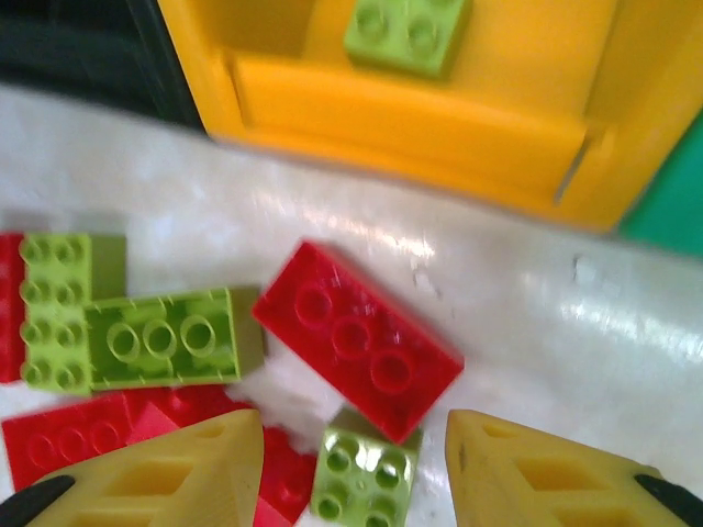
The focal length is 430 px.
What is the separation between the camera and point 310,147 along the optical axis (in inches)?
4.80

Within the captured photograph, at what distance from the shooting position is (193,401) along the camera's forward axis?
0.494 ft

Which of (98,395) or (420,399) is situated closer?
(420,399)

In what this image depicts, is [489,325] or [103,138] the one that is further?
[103,138]

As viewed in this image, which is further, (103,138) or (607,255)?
(103,138)

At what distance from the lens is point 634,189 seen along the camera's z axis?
3.59 inches

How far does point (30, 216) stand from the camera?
0.20 m

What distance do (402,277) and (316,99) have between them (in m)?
0.07

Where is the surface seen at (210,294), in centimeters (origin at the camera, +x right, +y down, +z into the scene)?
(-4.8, 0.9, 14.7)

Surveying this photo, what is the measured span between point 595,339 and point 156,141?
180 mm

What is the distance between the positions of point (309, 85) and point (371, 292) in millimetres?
61

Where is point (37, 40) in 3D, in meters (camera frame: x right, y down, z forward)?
(-0.100, -0.073, 0.136)

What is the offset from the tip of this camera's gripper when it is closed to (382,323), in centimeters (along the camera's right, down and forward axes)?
(0.9, -1.8, 4.2)

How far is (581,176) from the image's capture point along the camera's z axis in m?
0.10

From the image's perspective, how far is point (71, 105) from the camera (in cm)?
18.8

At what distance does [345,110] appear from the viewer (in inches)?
4.38

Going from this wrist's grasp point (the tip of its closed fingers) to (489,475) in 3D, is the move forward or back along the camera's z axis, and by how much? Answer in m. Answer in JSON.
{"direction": "back", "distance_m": 0.027}

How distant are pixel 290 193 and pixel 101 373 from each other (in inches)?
3.90

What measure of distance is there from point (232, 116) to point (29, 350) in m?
0.13

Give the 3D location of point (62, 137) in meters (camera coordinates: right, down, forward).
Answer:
(-0.129, -0.058, 0.190)

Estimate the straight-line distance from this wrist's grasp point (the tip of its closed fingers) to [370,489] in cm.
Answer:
5.5

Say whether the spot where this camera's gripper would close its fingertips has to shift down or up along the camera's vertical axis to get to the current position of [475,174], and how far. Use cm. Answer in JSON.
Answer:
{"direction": "up", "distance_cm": 5.9}

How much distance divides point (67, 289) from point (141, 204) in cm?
4.3

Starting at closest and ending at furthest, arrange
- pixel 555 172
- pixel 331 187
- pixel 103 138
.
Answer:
pixel 555 172 < pixel 331 187 < pixel 103 138

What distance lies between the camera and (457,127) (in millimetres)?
104

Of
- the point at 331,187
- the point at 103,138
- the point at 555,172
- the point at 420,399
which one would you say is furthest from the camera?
the point at 103,138

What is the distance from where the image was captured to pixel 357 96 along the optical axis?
108 mm
